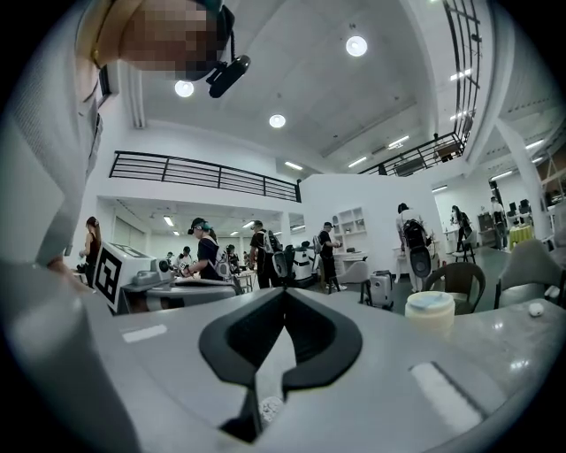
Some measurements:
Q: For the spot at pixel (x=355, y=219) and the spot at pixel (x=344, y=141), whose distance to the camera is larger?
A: spot at pixel (x=344, y=141)
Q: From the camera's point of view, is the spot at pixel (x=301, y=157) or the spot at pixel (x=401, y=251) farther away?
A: spot at pixel (x=301, y=157)
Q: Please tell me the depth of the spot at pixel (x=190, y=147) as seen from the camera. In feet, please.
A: 10.5
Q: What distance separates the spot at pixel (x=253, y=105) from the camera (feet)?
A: 12.2
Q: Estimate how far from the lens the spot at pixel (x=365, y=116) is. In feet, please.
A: 13.8
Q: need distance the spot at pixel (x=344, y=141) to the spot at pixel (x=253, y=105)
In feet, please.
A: 14.6
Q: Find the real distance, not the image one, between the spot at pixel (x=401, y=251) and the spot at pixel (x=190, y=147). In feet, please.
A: 19.8
